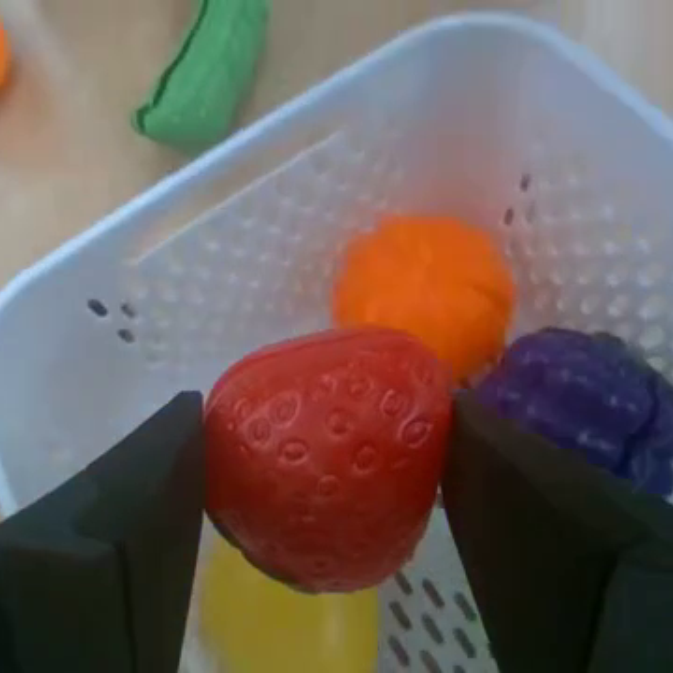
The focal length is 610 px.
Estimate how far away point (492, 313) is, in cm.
16.1
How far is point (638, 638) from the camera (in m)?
0.055
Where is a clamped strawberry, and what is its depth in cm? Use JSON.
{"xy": [326, 449], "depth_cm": 9.1}
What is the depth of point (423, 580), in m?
0.173
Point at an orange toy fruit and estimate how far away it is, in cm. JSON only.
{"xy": [425, 283], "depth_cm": 16.3}
